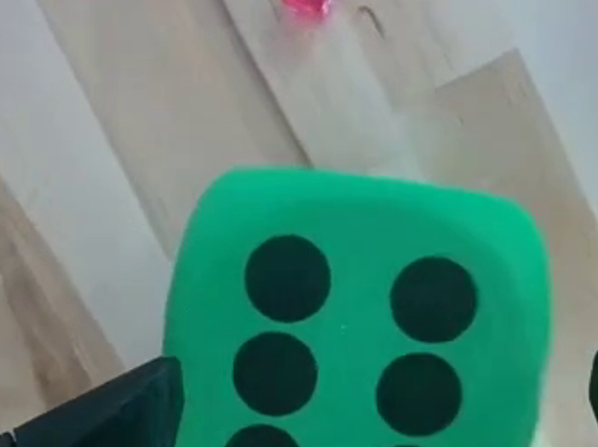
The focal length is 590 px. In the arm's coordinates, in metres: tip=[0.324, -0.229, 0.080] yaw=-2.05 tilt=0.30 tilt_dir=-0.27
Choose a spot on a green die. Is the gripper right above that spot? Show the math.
Green die: pixel (358, 327)
Going straight down, the gripper lands at: (400, 383)
Gap right in the image ≈ -0.008 m
Gap up in the image ≈ 0.012 m
Image right, in the arm's axes = (cos(yaw), sin(yaw)) = (cos(-2.05), sin(-2.05)) = (-0.461, -0.887)
Image up, in the arm's axes = (-sin(yaw), cos(yaw)) = (0.887, -0.461)
Move = gap right × image right + gap up × image up = -0.008 × (-0.461, -0.887) + 0.012 × (0.887, -0.461) = (0.014, 0.002) m
Goal = tip + move = (0.324, -0.229) + (0.014, 0.002) = (0.338, -0.227) m
Distance to move = √(0.014² + 0.002²) = 0.014 m
Lined up (within 0.02 m)? 0.014 < 0.02, so yes
